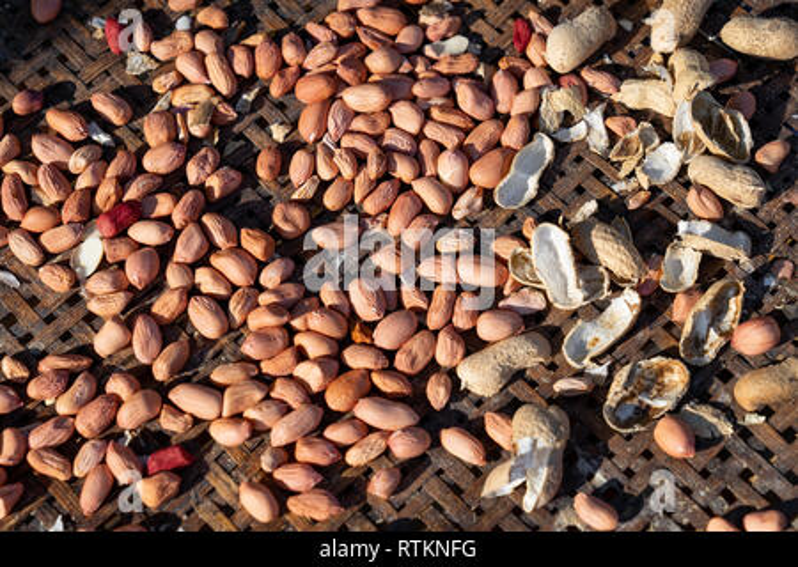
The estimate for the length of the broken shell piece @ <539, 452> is 3cm.
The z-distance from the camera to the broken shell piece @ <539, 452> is 37cm.
